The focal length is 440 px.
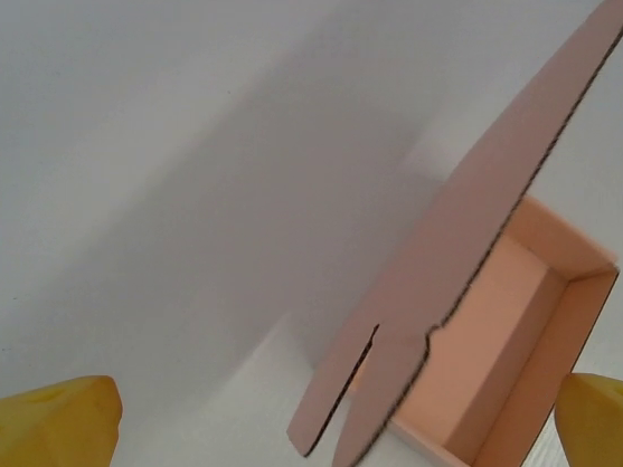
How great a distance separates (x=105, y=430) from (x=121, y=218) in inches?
7.50

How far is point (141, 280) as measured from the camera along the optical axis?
250 mm

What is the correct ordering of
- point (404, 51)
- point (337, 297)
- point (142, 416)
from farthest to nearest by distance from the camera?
point (404, 51)
point (337, 297)
point (142, 416)

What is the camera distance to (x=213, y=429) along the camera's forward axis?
0.749 ft

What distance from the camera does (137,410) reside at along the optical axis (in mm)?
227

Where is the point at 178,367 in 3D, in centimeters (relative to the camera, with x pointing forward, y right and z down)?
(23.7, -7.2, 7.2)

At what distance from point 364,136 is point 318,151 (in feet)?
0.113

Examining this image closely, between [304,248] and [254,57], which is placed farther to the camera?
[254,57]

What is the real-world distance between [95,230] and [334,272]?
142 mm

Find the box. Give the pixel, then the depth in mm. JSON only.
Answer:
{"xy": [503, 337], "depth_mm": 253}

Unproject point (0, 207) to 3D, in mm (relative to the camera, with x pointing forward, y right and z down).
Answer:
(255, -180, -15)

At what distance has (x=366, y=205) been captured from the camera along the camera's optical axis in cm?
28.2

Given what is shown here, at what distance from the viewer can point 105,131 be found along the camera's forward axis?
0.279 metres

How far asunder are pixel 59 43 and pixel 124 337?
0.205m

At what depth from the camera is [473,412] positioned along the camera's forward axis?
0.781ft

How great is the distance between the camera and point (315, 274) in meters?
0.263

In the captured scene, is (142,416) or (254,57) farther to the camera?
(254,57)

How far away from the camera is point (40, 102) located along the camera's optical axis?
0.280 m
